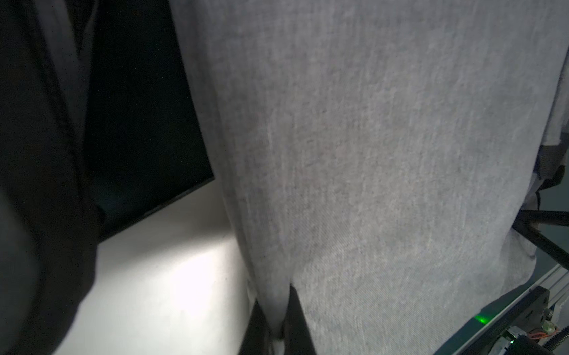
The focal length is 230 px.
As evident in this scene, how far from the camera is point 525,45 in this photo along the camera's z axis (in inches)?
3.96

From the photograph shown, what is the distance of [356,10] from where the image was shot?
0.066m

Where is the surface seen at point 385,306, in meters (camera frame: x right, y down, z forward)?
(0.058, 0.070, 0.132)

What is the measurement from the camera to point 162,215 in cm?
10.2

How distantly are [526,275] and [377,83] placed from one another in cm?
30.3

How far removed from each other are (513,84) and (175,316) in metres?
0.195

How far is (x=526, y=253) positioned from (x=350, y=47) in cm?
26.7

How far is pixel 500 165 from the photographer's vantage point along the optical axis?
12.6 cm

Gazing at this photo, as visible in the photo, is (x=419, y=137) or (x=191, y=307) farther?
(x=191, y=307)

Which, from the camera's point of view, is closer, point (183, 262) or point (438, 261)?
point (183, 262)

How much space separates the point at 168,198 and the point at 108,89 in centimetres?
4.7

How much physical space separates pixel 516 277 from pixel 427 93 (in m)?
0.259

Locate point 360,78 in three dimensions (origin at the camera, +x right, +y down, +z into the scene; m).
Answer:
(0.024, -0.029, 0.072)

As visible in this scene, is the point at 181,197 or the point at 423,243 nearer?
the point at 181,197

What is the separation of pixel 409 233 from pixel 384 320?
58mm

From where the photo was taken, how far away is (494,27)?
9.1 cm

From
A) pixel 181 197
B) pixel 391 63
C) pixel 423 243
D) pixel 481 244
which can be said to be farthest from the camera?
pixel 481 244

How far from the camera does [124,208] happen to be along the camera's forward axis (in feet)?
0.311

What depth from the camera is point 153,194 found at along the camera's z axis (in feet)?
0.322

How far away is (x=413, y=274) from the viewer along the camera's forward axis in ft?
0.434

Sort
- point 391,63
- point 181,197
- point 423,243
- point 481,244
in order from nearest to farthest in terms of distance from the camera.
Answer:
point 391,63, point 181,197, point 423,243, point 481,244

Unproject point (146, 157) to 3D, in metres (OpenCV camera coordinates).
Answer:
(-0.059, -0.008, 0.094)

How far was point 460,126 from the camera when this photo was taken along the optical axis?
103 mm
